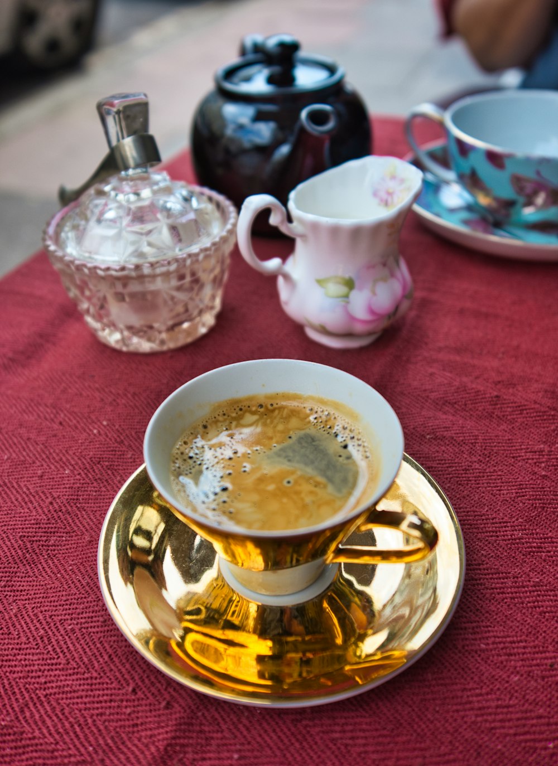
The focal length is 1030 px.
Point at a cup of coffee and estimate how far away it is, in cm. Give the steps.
Location: (282, 472)
Edge pixels: (153, 417), (436, 536)
Span in pixels = √((436 − 153)² + (536 − 417)²) = 307 px
True span ≈ 11.7 cm
Distance = focal length × true span ÷ span in pixels = 1030 × 11.7 ÷ 307 = 39.3 cm
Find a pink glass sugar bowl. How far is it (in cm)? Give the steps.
Location: (142, 243)
Edge pixels: (112, 96), (162, 348)
Span in pixels = √((162 − 112)² + (348 − 96)²) = 257 px
True span ≈ 12.7 cm
Distance = focal length × true span ÷ span in pixels = 1030 × 12.7 ÷ 257 = 50.9 cm
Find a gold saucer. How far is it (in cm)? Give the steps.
Location: (273, 636)
Edge pixels: (104, 596), (453, 608)
Span in pixels = √((453 − 104)² + (608 − 596)²) = 349 px
True span ≈ 13.0 cm
Distance = focal length × true span ÷ span in pixels = 1030 × 13.0 ÷ 349 = 38.4 cm
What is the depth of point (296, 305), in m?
0.52
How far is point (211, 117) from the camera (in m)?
0.59
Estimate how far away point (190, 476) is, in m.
0.39
